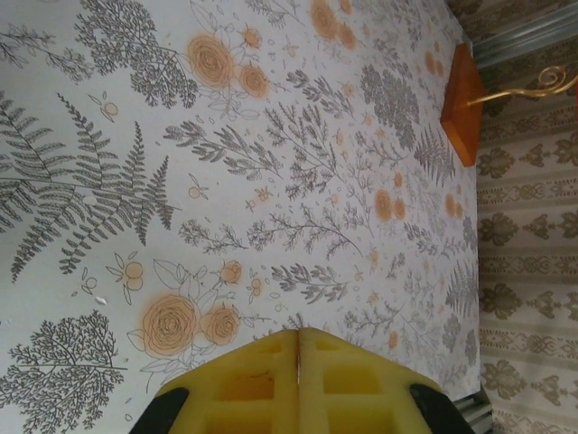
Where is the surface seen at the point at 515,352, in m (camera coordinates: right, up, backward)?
(0.407, -0.245, -0.635)

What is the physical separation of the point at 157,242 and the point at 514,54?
849mm

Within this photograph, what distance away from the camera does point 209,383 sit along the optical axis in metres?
0.07

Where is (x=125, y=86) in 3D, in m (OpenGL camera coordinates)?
(-0.105, 0.083, -0.221)

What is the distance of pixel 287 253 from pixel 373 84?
0.857ft

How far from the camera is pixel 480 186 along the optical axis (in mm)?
744

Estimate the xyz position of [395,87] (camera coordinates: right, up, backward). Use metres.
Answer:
(0.142, 0.180, -0.484)

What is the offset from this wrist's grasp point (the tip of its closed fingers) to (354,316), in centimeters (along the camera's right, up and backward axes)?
(6.4, -7.0, -27.8)

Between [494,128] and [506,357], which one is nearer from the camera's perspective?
[506,357]

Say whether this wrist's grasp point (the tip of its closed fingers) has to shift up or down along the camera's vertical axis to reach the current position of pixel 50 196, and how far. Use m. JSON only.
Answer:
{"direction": "up", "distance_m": 0.046}

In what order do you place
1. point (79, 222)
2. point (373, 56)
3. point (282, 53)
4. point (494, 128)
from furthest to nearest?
point (494, 128)
point (373, 56)
point (282, 53)
point (79, 222)

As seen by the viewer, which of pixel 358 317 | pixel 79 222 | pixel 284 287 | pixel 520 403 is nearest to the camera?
pixel 79 222

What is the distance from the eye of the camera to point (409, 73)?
521 mm

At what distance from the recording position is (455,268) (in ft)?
1.90

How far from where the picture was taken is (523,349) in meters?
0.63

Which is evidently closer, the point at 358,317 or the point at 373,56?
the point at 358,317

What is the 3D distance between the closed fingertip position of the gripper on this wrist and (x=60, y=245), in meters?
0.16

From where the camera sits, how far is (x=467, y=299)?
607 millimetres

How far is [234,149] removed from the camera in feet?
0.91

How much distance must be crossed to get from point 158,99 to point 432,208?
16.99 inches

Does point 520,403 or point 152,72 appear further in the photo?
point 520,403

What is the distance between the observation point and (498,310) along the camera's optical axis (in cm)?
66.8

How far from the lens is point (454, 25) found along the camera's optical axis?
27.01 inches

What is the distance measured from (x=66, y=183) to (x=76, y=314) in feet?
0.24

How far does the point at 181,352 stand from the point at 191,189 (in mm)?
110

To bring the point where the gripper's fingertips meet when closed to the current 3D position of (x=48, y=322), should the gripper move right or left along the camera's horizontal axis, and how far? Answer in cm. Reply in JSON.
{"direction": "left", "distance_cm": 12.9}

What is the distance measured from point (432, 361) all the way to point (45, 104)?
20.43 inches
